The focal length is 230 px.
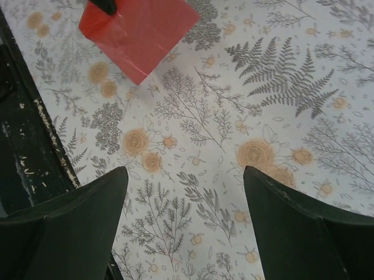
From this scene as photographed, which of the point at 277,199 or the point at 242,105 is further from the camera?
the point at 242,105

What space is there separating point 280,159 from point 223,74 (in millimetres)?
142

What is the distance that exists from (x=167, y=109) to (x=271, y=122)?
0.478 feet

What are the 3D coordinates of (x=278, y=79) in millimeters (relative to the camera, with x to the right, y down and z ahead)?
(122, -85, 307)

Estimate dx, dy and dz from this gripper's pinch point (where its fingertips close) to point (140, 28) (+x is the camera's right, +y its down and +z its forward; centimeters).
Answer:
(-4.5, -13.3, 7.7)

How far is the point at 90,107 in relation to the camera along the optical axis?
0.377 meters

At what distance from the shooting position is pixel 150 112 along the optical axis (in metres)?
0.346

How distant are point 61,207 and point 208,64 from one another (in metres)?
0.301

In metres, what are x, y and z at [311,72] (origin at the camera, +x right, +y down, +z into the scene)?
(0.163, -0.092, 0.297)

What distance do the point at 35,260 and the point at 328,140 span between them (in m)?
0.303

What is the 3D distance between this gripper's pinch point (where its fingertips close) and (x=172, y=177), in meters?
0.170

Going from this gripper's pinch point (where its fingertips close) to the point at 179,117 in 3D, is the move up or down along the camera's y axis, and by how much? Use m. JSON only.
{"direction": "up", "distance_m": 0.056}

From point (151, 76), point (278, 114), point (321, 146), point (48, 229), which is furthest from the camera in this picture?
point (151, 76)

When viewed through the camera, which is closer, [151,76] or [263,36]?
[263,36]

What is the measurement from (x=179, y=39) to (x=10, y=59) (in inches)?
16.73

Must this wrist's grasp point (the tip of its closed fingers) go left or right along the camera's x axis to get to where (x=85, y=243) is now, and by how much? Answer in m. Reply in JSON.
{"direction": "left", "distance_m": 0.039}

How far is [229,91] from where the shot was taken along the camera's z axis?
321 millimetres

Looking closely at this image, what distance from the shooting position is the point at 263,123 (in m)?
0.300

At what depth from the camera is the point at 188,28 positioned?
0.704ft

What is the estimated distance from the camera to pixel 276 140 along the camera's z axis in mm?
291

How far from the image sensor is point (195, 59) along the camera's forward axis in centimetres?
34.5

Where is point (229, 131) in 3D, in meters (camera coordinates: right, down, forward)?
(0.057, -0.015, 0.309)

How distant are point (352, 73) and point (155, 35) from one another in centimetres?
24.6

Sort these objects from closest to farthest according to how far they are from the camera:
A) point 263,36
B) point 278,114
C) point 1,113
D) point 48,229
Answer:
point 48,229 → point 278,114 → point 263,36 → point 1,113

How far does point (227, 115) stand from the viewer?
1.031 ft

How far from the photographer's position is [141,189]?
0.324 metres
